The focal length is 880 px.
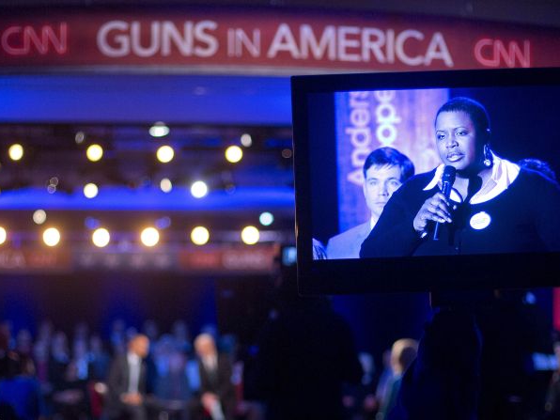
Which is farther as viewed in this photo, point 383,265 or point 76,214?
point 76,214

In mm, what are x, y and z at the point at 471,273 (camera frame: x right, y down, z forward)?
(389, 130, 1782)

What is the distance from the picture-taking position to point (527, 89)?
1833 millimetres

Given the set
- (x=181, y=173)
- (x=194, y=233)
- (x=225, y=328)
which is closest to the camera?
(x=225, y=328)

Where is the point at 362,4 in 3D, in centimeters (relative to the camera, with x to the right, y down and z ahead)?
(52, -130, 554)

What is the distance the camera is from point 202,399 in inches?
404

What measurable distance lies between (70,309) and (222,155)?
22.6 feet

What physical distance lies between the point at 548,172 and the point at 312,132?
499mm

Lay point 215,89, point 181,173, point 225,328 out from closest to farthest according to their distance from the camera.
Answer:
point 225,328, point 215,89, point 181,173

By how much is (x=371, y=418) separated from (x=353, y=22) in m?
6.49

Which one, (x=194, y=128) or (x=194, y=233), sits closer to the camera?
(x=194, y=128)

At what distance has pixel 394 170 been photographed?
5.99 feet

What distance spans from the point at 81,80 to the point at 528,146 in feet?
13.0

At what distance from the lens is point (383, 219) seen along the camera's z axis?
5.98ft

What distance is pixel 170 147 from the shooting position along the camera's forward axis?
9.03 m

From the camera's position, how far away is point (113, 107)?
6796 millimetres

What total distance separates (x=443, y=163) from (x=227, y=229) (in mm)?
11720

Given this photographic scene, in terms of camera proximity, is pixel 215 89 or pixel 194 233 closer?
pixel 215 89

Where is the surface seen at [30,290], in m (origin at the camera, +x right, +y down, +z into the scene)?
(-4.21, 1.36, 14.85)

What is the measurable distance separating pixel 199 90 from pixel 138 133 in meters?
3.54

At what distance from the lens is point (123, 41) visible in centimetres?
475

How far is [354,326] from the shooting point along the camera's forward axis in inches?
557

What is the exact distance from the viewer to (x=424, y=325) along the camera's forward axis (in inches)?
72.0
